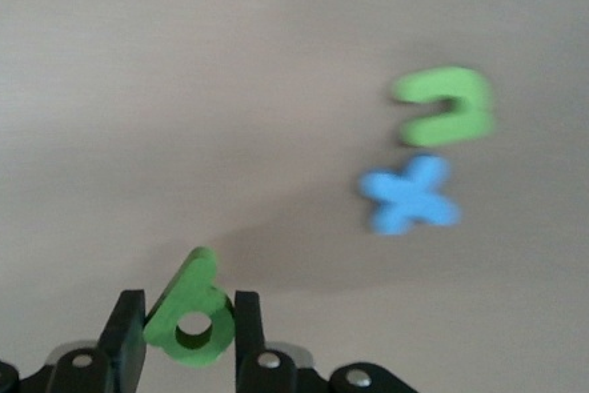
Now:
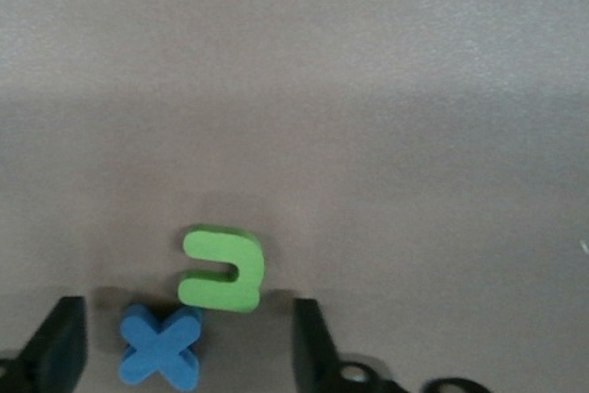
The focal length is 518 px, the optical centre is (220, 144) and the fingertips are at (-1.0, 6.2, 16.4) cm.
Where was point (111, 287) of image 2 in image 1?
[347, 157]
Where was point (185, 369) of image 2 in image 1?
[444, 201]
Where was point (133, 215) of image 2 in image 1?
[346, 88]
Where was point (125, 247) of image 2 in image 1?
[346, 121]
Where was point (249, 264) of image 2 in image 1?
[473, 90]
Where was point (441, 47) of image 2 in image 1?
out of view
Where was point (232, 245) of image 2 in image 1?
[451, 80]
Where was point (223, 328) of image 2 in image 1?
[462, 159]
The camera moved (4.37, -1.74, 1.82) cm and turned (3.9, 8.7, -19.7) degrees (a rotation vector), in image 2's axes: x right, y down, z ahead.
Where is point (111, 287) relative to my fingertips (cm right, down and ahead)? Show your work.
Match in image 1: (347, 157)
Lens distortion: small
Without the rotation = (347, 157) rotated by (-3.9, -8.7, 19.7) degrees = (251, 219)
Disparity in x = 251 - 111 = 140 px
Pixels from centre = 251 - 220 = 31 px
Depth = (focal length · move right - pixels from centre · move ahead) / disparity = (518 · 4.37 - 31 · 1.82) / 140 = (2263.66 - 56.42) / 140 = 2207.24 / 140 = 15.8 cm
Right of the camera = (x - centre x) · depth / focal length = (111 - 220) · 15.8 / 518 = -3.3 cm
Down from the camera = (y - centre y) · depth / focal length = (287 - 144) · 15.8 / 518 = 4.4 cm
From the fingertips = (right, down, depth) - fingertips = (-3.3, 4.4, 15.8) - (-1.0, 6.2, 16.4) = (-2.3, -1.8, -0.6) cm
Between the fingers? no
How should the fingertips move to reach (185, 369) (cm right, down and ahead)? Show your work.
Match in image 1: (444, 201)
Lens distortion: small
Without the rotation = (444, 201) rotated by (-3.9, -8.7, 19.7) degrees = (323, 290)
Disparity in x = 323 - 185 = 138 px
Pixels from centre = 323 - 220 = 103 px
Depth = (focal length · move right - pixels from centre · move ahead) / disparity = (518 · 4.37 - 103 · 1.82) / 138 = (2263.66 - 187.46) / 138 = 2076.2 / 138 = 15.0 cm
Right of the camera = (x - centre x) · depth / focal length = (185 - 220) · 15.0 / 518 = -1.0 cm
Down from the camera = (y - centre y) · depth / focal length = (369 - 144) · 15.0 / 518 = 6.5 cm
From the fingertips = (right, down, depth) - fingertips = (-1.0, 6.5, 15.0) - (-1.0, 6.2, 16.4) = (0.0, 0.3, -1.4) cm
Between the fingers? yes
